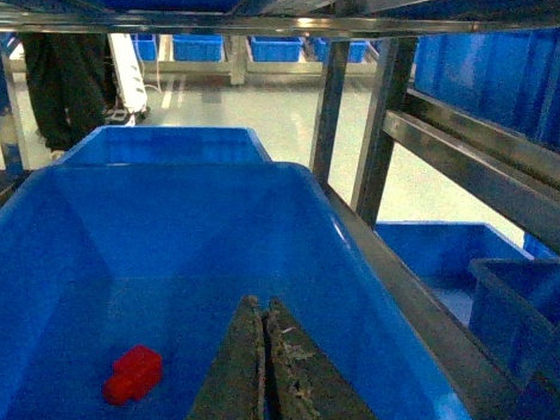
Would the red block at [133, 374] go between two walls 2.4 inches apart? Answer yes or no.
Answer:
yes
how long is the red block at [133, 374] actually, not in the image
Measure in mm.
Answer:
63 millimetres
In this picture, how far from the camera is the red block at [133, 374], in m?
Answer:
0.45 metres
